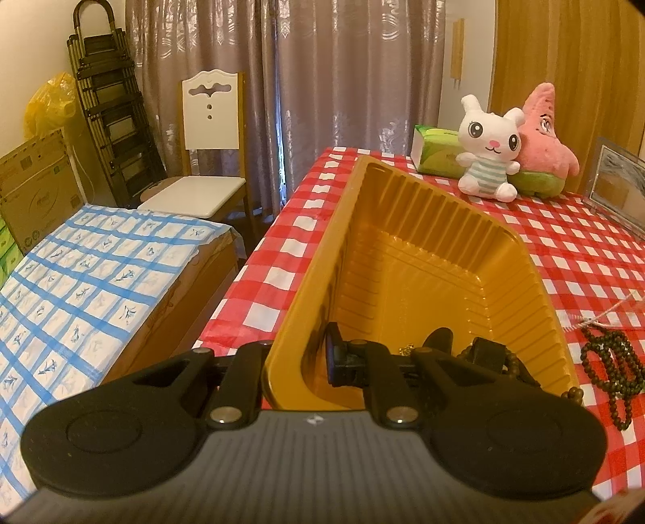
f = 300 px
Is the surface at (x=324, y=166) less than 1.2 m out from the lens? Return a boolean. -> True
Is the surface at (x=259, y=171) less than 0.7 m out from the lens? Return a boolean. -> False
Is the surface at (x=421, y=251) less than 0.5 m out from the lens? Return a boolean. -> True
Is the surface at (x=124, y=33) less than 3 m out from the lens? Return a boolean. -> True
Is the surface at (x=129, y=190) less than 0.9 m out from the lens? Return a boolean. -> False
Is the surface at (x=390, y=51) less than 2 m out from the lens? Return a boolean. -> True
